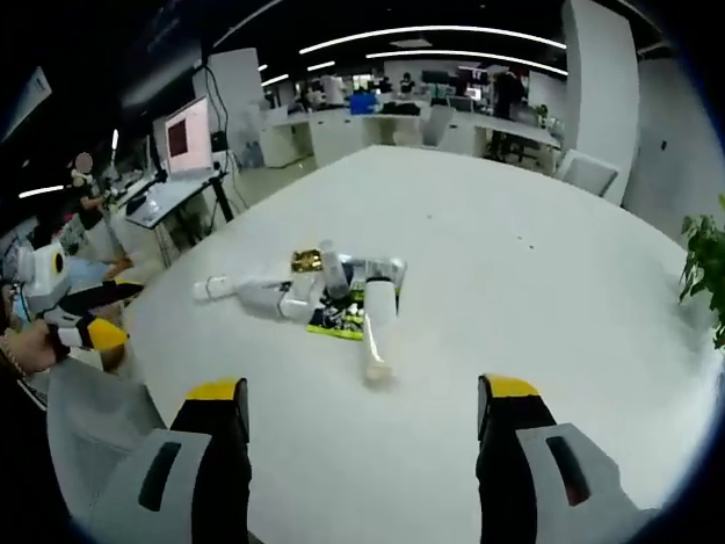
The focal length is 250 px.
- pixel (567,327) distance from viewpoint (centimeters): 26.3
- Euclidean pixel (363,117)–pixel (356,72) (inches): 135.7
